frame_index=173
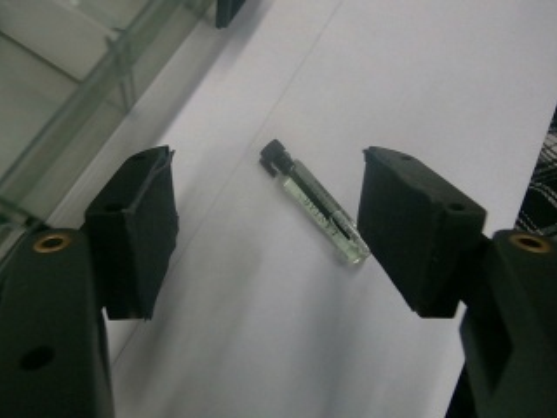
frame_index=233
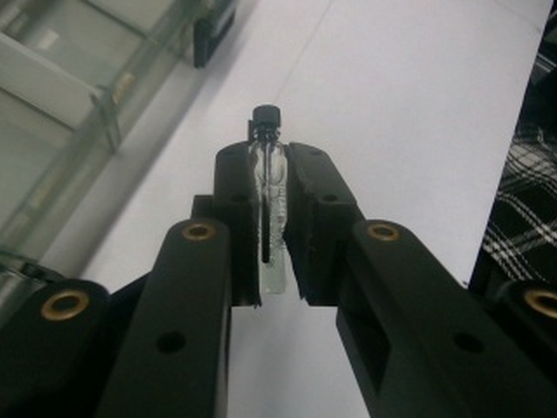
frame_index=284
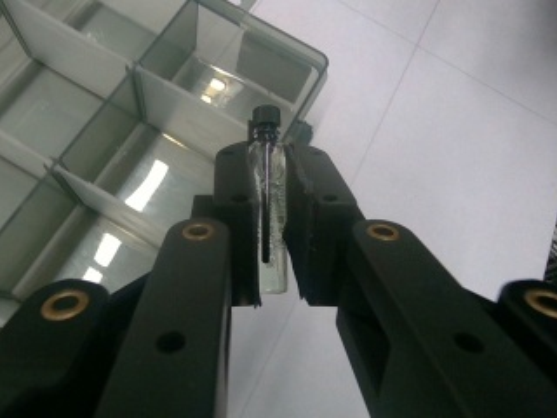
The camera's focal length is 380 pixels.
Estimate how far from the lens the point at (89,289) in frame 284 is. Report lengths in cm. Approximately 6.3 cm.
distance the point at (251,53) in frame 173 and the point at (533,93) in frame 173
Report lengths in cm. Around 13.3 cm, point to point.
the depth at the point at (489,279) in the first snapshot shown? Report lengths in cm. Roughly 7.6 cm.
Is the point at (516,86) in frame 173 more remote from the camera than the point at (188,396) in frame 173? yes
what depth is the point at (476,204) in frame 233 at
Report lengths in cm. About 17.9 cm.
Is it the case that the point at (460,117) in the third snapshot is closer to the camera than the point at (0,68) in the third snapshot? no
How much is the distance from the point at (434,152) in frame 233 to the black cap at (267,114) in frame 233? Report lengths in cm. The distance is about 9.7 cm.
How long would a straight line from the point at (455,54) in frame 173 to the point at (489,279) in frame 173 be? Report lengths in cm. Roughly 13.5 cm.
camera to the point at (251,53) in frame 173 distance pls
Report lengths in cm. I'd say 14.6 cm.
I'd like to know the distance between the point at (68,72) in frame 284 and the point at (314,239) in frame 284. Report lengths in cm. ~14.9 cm
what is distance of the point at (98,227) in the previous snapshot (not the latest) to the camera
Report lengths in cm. 12.7 cm or so.
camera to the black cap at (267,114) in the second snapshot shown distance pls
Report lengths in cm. Its depth is about 11.7 cm.
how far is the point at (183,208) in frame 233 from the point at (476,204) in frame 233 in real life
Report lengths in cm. Straight line: 13.0 cm.
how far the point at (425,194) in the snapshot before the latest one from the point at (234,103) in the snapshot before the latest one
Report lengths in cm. Close to 9.2 cm.
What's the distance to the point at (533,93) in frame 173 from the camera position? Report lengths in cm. I'd say 18.4 cm.
